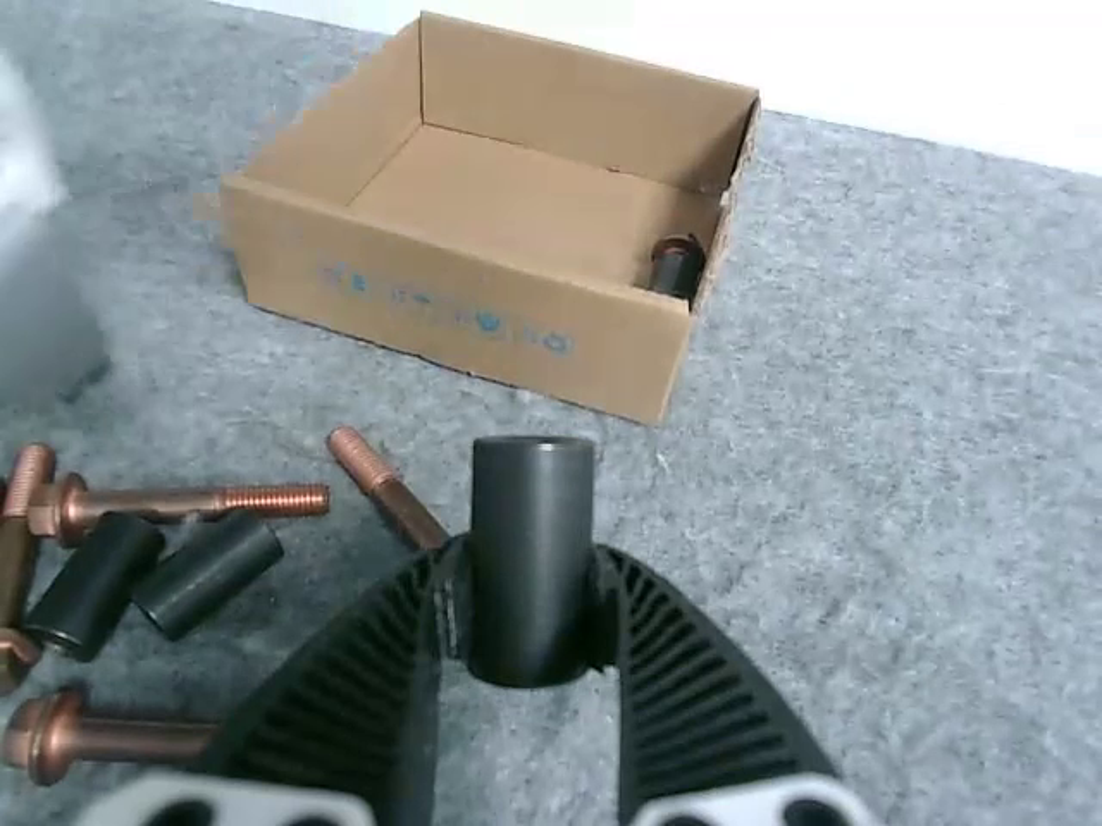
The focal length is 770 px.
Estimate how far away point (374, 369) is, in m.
0.263
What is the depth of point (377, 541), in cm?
21.9
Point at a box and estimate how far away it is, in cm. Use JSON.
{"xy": [465, 210], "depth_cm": 32.5}
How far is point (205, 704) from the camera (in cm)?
18.5
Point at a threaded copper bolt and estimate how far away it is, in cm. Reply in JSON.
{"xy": [372, 474], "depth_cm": 22.7}
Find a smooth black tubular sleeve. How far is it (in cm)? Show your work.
Pixel: (529, 537)
Edges: (529, 687), (532, 438)
Size in pixels = √((532 − 529)² + (687 − 438)²) = 249 px
Actual size ≈ 3.8 cm
Distance = focal length × actual size ÷ size in pixels = 770 × 3.8 ÷ 249 = 11.8 cm
